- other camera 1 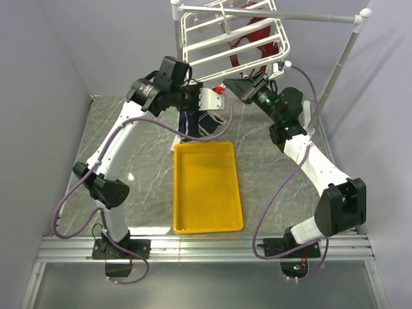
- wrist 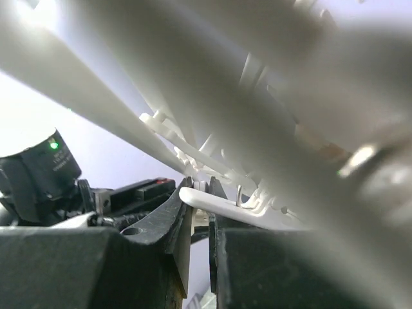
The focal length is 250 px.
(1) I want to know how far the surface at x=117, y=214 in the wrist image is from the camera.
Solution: About 19.9 centimetres
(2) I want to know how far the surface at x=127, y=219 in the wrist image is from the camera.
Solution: About 19.0 centimetres
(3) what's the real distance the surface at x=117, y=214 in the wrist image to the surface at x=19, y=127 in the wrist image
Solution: About 12.3 centimetres
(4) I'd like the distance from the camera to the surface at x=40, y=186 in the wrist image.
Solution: About 23.1 centimetres
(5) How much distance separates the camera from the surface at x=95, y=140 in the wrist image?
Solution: About 73.6 centimetres
